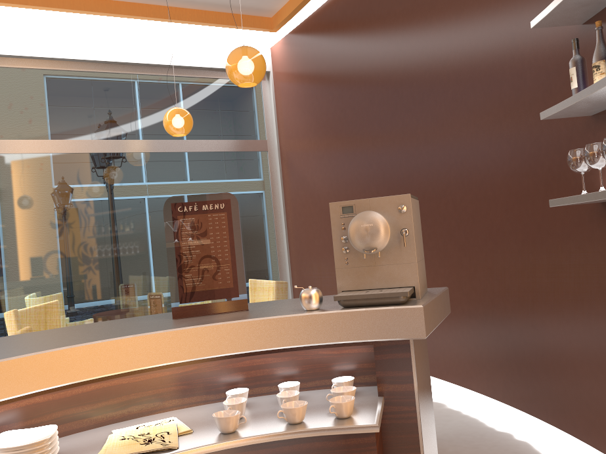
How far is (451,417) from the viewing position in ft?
13.3

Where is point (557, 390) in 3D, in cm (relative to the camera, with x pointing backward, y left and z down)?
(-335, -147, 94)

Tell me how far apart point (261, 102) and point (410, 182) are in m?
3.04

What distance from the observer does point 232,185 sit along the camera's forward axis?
7091mm

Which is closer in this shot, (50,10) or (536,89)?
(536,89)

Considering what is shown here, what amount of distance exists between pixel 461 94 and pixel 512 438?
2.32 metres

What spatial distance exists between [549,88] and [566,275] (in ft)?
3.34

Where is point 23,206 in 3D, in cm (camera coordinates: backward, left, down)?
(-600, 288, -21)

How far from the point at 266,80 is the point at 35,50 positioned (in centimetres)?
267

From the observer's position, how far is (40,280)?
603cm

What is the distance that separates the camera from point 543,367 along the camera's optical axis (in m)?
3.48

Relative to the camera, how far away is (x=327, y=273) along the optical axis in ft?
21.2

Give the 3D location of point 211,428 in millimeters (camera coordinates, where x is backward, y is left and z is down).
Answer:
(-1640, 259, 567)

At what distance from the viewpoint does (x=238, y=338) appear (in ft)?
5.75

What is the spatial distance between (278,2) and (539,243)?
4.36 metres

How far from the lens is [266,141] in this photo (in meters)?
7.33

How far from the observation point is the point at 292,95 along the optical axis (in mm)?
6918

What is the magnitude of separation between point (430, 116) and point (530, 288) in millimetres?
1664

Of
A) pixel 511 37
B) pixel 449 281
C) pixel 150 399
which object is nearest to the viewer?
pixel 150 399

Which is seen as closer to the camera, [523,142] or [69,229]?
[523,142]

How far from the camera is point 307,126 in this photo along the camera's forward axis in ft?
21.8

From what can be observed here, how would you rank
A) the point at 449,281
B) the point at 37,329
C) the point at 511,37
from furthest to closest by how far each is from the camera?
the point at 37,329 → the point at 449,281 → the point at 511,37

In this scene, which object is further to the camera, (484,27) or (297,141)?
(297,141)
